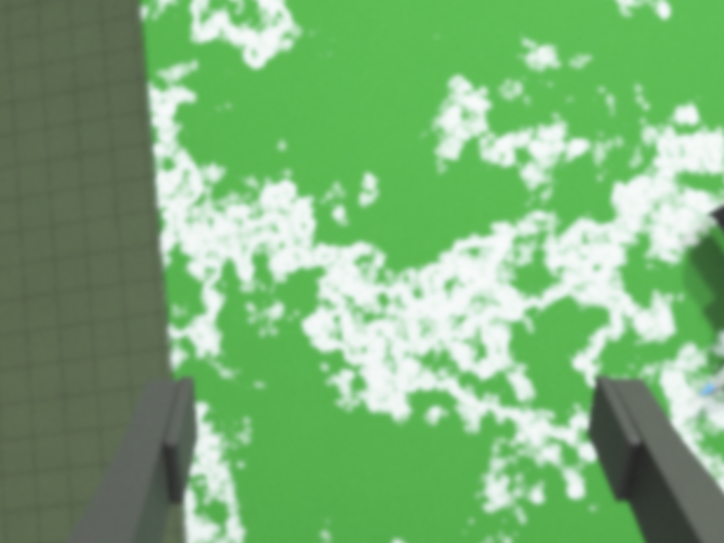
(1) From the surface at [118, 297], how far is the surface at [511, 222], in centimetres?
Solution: I get 96.0 centimetres.
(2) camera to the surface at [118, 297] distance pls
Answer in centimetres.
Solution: Roughly 119.7 centimetres from the viewpoint.
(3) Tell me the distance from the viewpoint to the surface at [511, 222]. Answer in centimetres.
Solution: I'd say 32.2 centimetres.
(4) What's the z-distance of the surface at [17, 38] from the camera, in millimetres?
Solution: Around 1282 millimetres.
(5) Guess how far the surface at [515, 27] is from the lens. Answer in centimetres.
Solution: I'd say 33.4 centimetres.
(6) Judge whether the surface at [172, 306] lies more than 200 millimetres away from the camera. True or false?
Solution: true
